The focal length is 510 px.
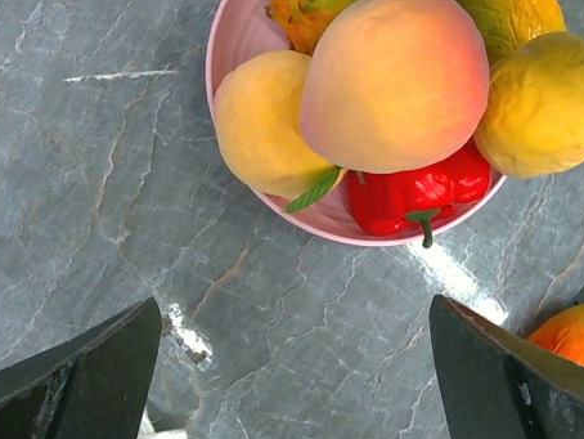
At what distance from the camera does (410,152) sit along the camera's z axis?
19.7cm

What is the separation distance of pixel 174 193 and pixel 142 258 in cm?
4.4

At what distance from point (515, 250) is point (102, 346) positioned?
0.299 meters

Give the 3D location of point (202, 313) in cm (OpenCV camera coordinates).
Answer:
(-5.5, 5.8, 31.0)

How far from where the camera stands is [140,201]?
1.017 ft

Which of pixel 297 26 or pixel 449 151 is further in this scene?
pixel 297 26

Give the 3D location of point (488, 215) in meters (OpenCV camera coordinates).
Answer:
(0.131, -0.002, 0.334)

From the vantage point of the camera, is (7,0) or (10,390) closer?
(10,390)

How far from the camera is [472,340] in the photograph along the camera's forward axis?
0.364 ft

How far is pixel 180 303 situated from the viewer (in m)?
0.309

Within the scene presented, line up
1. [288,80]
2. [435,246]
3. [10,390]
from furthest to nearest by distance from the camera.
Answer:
[435,246] → [288,80] → [10,390]

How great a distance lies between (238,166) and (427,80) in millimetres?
111

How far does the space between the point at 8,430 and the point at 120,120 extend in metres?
0.265

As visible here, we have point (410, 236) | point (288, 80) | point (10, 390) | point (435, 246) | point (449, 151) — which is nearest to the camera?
point (10, 390)

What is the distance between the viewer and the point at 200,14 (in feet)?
1.054

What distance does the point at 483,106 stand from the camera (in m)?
0.195

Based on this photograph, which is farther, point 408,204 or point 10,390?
point 408,204

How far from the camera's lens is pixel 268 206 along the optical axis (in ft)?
1.045

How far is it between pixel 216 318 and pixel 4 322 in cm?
12.5

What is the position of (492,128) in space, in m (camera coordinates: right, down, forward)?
(0.087, -0.040, 0.220)

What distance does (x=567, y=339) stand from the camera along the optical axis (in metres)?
0.297

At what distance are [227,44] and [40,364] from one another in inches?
9.73

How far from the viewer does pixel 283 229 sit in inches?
12.54
